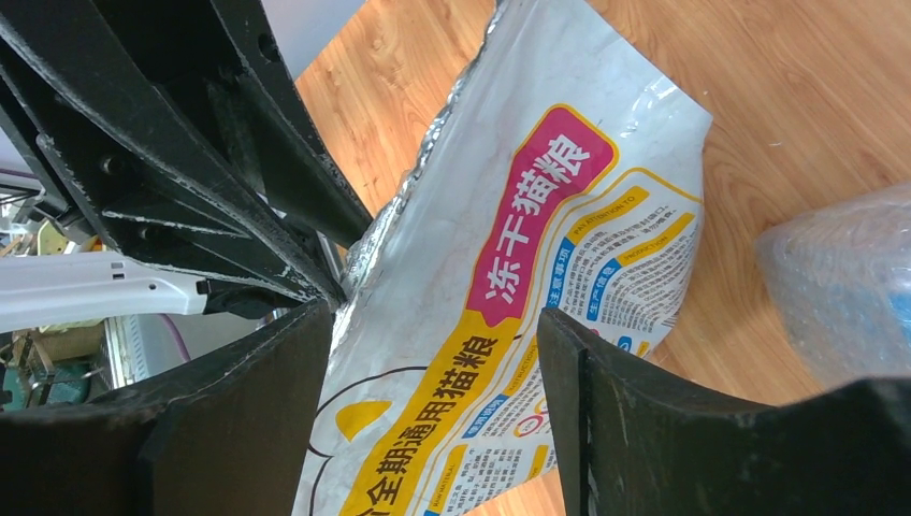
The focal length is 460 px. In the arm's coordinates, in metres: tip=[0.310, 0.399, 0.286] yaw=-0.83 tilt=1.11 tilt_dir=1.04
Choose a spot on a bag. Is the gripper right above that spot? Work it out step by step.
Bag: pixel (541, 215)
Where the gripper would land: (472, 312)
Gap right in the picture ~ 0.024 m
Gap up in the picture ~ 0.036 m
Picture right, in the arm's axes = (cos(yaw), sin(yaw)) = (cos(-0.83), sin(-0.83)) = (0.675, -0.738)
Picture up, in the arm's axes = (-sin(yaw), cos(yaw)) = (0.738, 0.675)
Move = gap right * picture right + gap up * picture up = 0.024 * (0.675, -0.738) + 0.036 * (0.738, 0.675) = (0.043, 0.007) m
New position = tip + move = (0.310, 0.399) + (0.043, 0.007) = (0.353, 0.406) m
Distance to move = sqrt(0.043**2 + 0.007**2) = 0.044 m
Lined up (within 0.02 m)? 0.044 >= 0.02, so no
